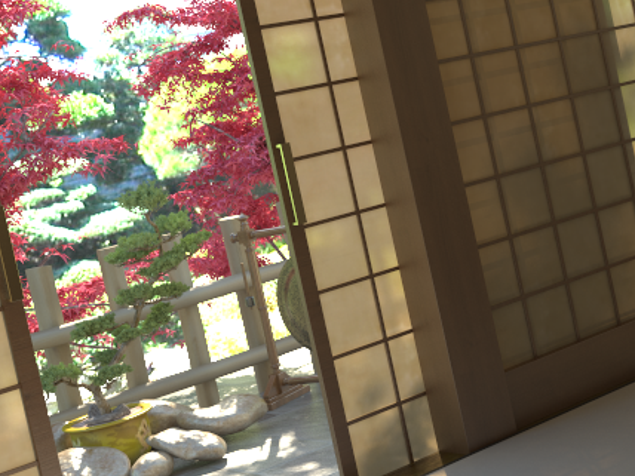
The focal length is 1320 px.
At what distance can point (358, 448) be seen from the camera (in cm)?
496

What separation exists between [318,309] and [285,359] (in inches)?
174

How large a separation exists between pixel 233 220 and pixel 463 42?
279 centimetres

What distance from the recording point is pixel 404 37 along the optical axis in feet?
16.2

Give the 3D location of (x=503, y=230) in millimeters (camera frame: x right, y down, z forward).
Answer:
(751, -29, 5275)

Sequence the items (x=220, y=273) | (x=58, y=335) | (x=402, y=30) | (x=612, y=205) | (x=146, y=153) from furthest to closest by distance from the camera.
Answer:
(x=146, y=153) > (x=220, y=273) > (x=58, y=335) > (x=612, y=205) > (x=402, y=30)

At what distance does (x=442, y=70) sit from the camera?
5.15 meters

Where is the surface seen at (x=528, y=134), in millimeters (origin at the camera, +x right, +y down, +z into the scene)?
(874, -428, 5382)

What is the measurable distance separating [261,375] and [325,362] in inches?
116

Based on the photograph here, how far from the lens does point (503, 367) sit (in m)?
5.23

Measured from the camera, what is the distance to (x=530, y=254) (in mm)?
5347

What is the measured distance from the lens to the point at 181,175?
37.0ft

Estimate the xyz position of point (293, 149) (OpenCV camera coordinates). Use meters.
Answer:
(-0.09, -0.33, 4.87)

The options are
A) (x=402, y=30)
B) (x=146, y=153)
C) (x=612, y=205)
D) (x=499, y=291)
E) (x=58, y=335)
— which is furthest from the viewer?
(x=146, y=153)

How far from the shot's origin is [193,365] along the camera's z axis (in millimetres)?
7548

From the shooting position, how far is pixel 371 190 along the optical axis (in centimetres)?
505

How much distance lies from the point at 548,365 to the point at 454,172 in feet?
2.98

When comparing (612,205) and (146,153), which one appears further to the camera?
(146,153)

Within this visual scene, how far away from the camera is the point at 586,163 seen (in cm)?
555

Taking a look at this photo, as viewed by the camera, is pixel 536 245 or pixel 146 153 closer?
pixel 536 245

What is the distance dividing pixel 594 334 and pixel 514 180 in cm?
76

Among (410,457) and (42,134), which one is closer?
(410,457)

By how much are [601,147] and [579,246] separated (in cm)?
46
